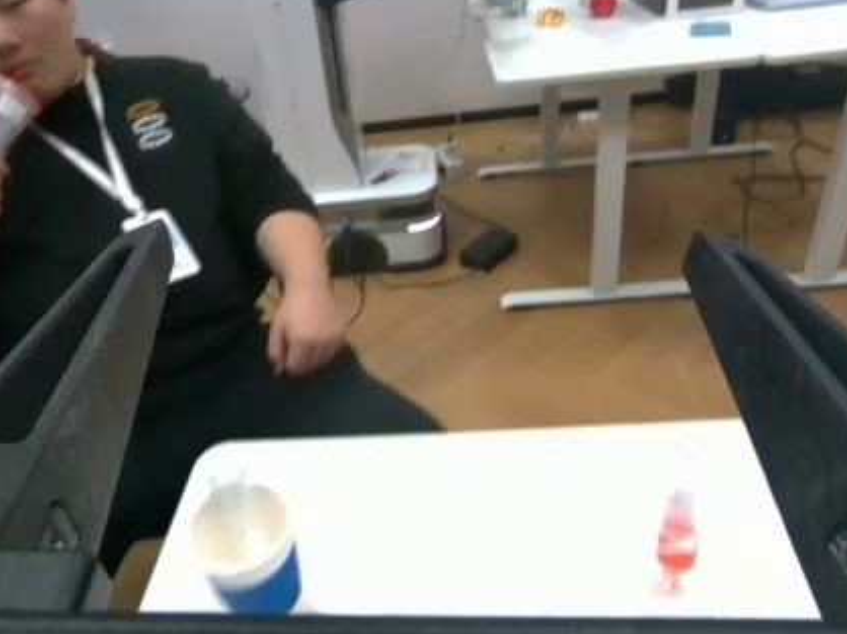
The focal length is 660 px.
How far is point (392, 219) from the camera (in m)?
2.171
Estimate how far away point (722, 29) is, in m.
1.655
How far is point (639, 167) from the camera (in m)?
2.657
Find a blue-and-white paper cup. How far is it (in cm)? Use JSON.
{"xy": [246, 545], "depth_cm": 45.6}
